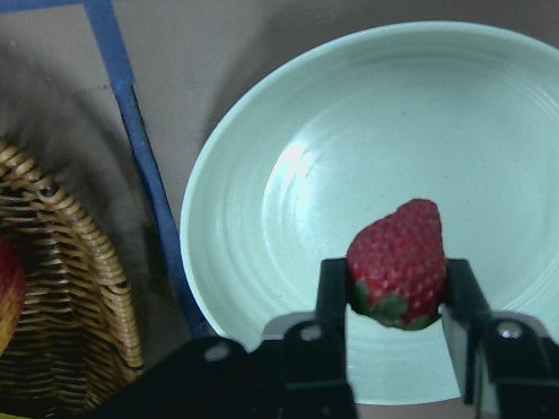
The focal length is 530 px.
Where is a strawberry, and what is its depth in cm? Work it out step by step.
Position in the image: (396, 258)
Opposite edges: (392, 213), (402, 328)
Size in the image = √((402 − 392)² + (328 − 213)²) = 115 px
Real size ≈ 3.2 cm
Depth = focal length × real size ÷ size in the image = 530 × 3.2 ÷ 115 = 14.7 cm
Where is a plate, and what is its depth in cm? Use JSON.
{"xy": [474, 119], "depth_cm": 21.4}
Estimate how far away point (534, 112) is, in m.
0.211
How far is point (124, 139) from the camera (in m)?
0.217
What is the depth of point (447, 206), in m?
0.235
